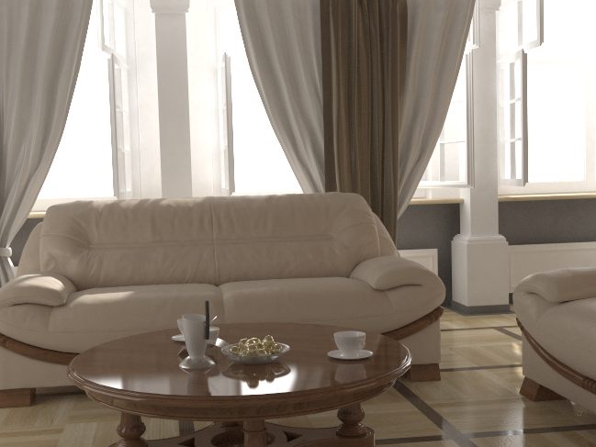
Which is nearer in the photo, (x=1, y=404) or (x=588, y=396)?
(x=588, y=396)

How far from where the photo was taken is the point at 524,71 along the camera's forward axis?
5.52 m

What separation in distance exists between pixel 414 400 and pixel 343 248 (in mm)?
1013

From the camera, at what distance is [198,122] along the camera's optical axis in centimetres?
572

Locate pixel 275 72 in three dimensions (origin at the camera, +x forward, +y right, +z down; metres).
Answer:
(5.10, -0.14, -0.94)

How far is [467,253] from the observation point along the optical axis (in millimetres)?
5658

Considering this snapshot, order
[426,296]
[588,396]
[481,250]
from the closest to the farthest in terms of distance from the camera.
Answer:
1. [588,396]
2. [426,296]
3. [481,250]

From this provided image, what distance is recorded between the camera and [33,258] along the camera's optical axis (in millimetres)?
4189

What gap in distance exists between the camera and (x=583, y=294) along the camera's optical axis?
132 inches

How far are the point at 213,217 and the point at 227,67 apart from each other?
4.21 feet

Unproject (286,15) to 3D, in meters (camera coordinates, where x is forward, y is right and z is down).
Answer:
(5.07, -0.07, -1.29)

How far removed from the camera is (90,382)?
243cm

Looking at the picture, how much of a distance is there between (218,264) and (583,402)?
74.6 inches

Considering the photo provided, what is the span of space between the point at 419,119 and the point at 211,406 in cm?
337

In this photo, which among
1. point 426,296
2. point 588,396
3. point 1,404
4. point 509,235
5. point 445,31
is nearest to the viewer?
point 588,396

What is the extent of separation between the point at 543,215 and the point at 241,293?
3216mm

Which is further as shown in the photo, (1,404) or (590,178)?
(590,178)

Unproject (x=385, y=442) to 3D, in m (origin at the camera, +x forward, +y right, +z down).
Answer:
(3.01, 0.32, 0.81)

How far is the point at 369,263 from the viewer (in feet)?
13.6

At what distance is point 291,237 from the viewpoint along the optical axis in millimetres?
4347

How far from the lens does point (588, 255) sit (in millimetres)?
6138

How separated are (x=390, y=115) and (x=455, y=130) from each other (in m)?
1.10

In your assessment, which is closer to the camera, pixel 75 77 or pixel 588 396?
pixel 588 396
